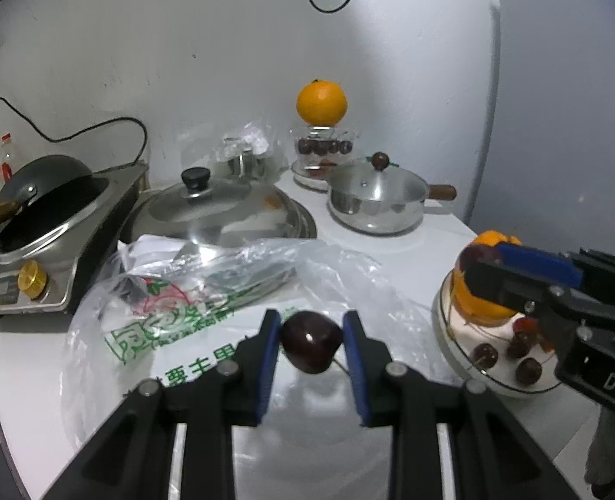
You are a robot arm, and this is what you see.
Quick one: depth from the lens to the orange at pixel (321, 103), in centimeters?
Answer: Around 41.4cm.
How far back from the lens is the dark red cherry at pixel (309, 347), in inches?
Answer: Around 4.2in.
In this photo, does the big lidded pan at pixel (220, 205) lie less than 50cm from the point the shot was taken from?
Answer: Yes.
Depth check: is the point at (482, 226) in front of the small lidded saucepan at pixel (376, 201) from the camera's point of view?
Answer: No.
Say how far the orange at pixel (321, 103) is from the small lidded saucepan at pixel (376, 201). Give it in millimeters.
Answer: Around 215mm.
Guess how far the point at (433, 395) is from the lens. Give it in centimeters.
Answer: Around 6.6cm.
